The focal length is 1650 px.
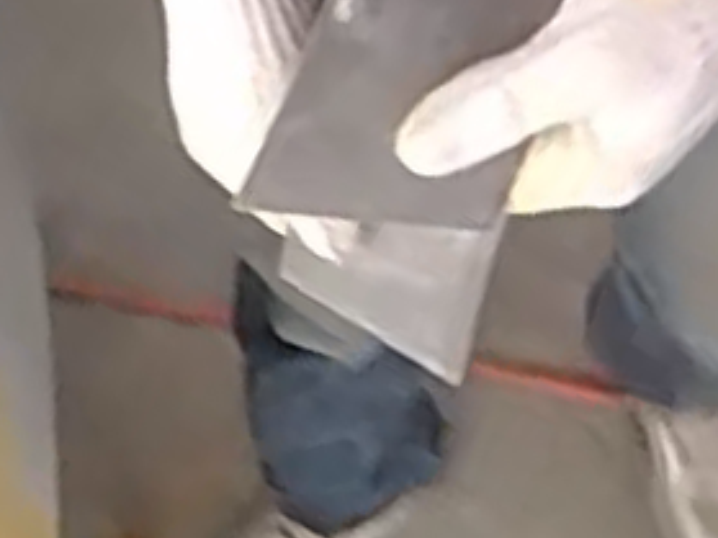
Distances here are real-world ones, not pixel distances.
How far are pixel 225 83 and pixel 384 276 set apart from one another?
0.105m

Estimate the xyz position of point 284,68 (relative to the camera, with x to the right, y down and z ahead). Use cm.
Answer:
(-2.3, -6.2, 50.5)

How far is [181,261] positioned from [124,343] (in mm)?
85

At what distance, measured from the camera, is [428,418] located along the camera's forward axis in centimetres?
116.1

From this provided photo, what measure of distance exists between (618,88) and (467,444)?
0.880 metres

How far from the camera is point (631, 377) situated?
4.087 feet

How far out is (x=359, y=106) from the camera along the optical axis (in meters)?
0.482

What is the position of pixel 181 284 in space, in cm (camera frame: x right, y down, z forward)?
(-15.1, 1.3, 139.7)

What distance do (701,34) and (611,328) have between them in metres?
0.767

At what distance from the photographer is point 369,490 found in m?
1.157

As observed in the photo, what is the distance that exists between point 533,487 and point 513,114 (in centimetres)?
87.2

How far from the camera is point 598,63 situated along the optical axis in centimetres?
46.7

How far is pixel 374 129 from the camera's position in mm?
483

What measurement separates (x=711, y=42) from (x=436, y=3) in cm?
8.1

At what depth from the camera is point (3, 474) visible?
76.7 cm

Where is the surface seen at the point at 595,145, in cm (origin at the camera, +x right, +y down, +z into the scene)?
(6.8, -3.5, 47.7)

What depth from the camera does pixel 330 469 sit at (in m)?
1.131

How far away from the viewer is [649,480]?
131.3cm
